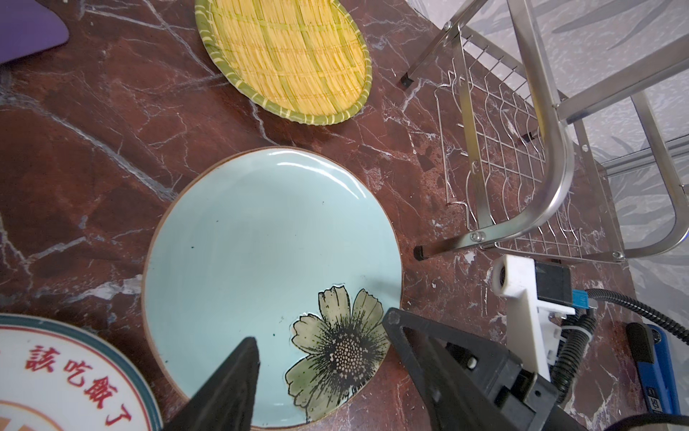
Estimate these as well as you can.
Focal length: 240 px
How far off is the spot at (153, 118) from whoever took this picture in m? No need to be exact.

It's about 0.19 metres away.

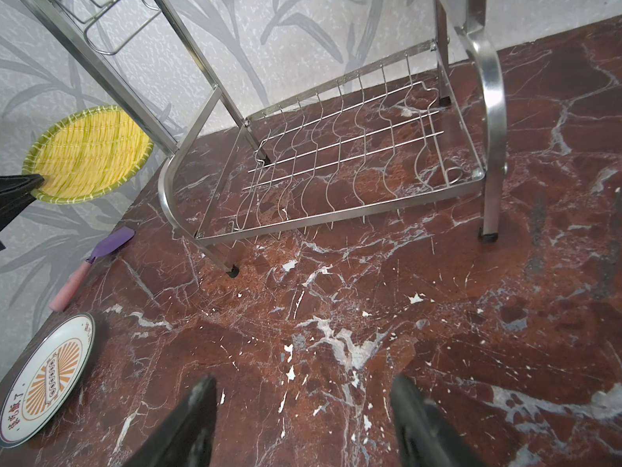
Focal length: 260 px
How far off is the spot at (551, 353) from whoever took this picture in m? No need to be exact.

It's about 0.20 metres away.

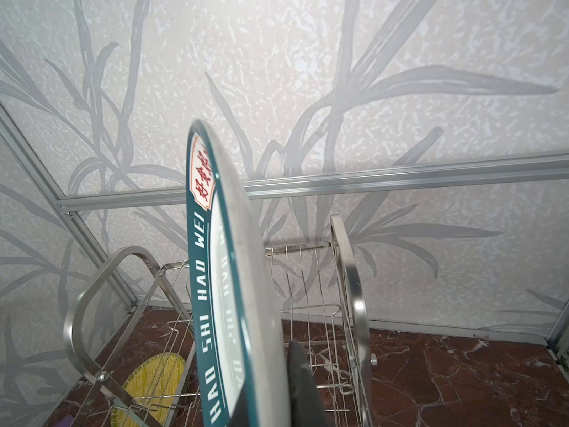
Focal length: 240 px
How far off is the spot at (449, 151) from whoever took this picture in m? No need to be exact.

It's about 0.41 metres away.

